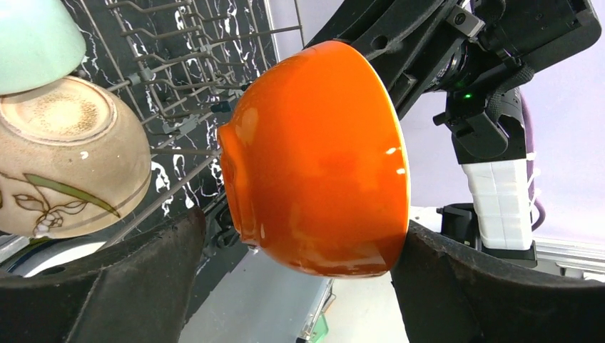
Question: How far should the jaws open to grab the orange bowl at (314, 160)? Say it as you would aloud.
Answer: Seven centimetres.

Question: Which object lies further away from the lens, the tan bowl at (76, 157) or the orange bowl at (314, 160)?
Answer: The tan bowl.

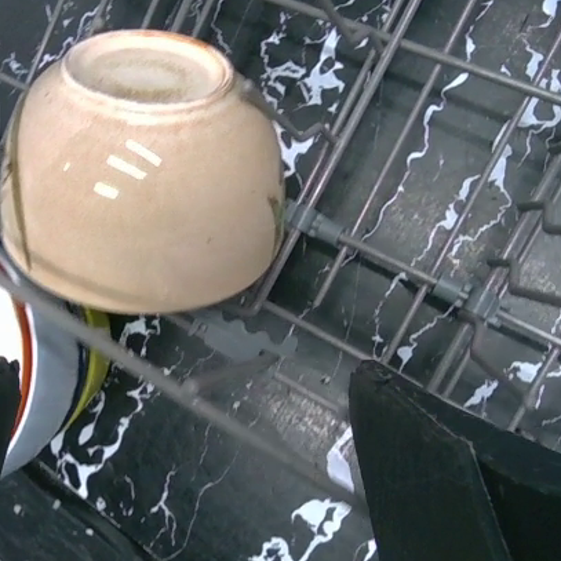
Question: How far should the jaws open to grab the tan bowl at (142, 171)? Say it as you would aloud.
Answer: Ten centimetres.

